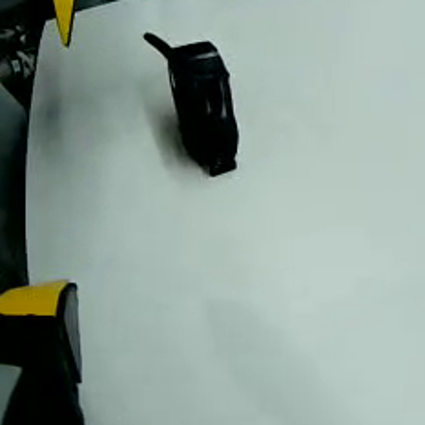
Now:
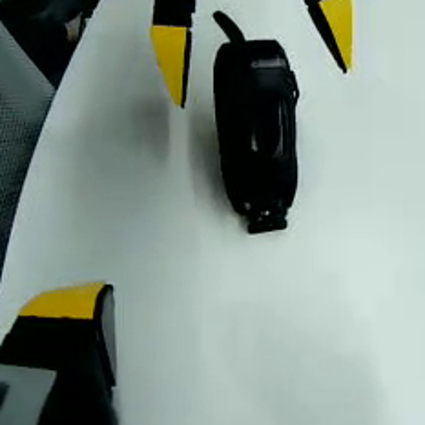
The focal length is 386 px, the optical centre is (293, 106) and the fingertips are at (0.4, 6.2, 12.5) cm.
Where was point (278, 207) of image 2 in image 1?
[228, 154]
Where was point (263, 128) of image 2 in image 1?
[212, 97]
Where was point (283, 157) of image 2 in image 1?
[227, 117]
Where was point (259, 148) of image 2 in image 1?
[212, 110]
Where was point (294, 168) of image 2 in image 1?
[235, 126]
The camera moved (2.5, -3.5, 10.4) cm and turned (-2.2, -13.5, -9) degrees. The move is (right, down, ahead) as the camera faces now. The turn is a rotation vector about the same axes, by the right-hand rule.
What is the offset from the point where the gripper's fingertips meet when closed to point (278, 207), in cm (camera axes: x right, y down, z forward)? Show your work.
In image 1: (228, 154)
Lens distortion: small
Without the rotation = (228, 154) rotated by (2.2, 13.5, 9) degrees = (314, 135)
Parallax in y = 135 - 207 = -72 px
Pixels from centre = 135 - 106 = 29 px
Depth = (focal length × move down - pixels from centre × move ahead) / parallax = (386 × (-3.5) - 29 × 10.4) / (-72) = (-1351 - 301.6) / (-72) = -1652.6 / (-72) = 23.0 cm
Right of the camera ≈ -0.9 cm
Down from the camera ≈ 6.2 cm
Offset = (right, down, depth) - fingertips = (-0.9, 6.2, 23.0) - (0.4, 6.2, 12.5) = (-1.3, 0.0, 10.5) cm
Between the fingers? no
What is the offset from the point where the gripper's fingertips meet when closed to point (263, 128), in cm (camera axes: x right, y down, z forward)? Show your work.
In image 1: (212, 97)
Lens distortion: small
Without the rotation = (212, 97) rotated by (2.2, 13.5, 9) degrees = (307, 77)
Parallax in y = 77 - 128 = -51 px
Pixels from centre = 77 - 106 = -29 px
Depth = (focal length × move down - pixels from centre × move ahead) / parallax = (386 × (-3.5) - (-29) × 10.4) / (-51) = (-1351 - (-301.6)) / (-51) = -1049.4 / (-51) = 20.6 cm
Right of the camera = (x - centre x) × depth / focal length = (263 - 293) × 20.6 / 386 = -1.6 cm
Down from the camera = (y - centre y) × depth / focal length = (128 - 106) × 20.6 / 386 = 1.2 cm
Offset = (right, down, depth) - fingertips = (-1.6, 1.2, 20.6) - (0.4, 6.2, 12.5) = (-2.0, -5.0, 8.1) cm
Between the fingers? no
